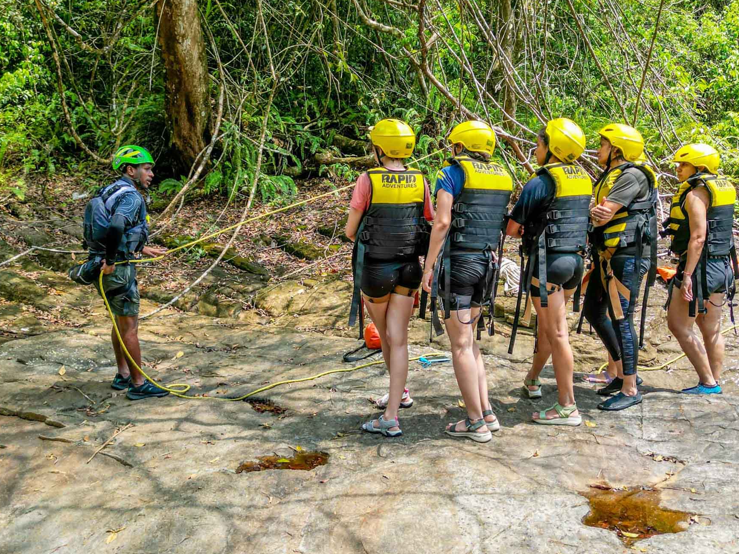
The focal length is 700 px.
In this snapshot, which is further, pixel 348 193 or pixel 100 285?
pixel 348 193

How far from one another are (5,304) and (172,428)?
10.9 feet

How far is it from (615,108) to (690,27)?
2.73 meters

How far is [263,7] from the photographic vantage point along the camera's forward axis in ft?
30.6

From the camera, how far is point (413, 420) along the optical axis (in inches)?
187

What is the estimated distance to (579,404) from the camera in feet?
16.3

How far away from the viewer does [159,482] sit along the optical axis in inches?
156

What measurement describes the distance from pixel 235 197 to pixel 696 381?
588 centimetres

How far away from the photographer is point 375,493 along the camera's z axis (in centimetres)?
367

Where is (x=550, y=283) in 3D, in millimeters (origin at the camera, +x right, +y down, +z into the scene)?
(1153, 41, 4464)

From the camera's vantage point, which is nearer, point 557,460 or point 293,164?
point 557,460

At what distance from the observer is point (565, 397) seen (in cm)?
461

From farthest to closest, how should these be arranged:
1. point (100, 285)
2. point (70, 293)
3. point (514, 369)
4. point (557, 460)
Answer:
point (70, 293) > point (514, 369) > point (100, 285) > point (557, 460)

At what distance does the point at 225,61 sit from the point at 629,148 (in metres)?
6.80

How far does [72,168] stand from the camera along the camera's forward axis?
9.72m

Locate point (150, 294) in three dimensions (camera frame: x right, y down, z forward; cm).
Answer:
(-228, 17, 742)

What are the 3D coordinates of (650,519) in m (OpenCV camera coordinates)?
(1.33, 1.14, 3.36)

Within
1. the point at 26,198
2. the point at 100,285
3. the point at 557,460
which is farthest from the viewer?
the point at 26,198

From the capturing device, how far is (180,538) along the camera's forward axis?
3.42 m

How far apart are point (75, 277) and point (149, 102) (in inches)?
210

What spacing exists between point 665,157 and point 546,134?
5.94 m

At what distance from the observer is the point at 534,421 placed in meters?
4.64
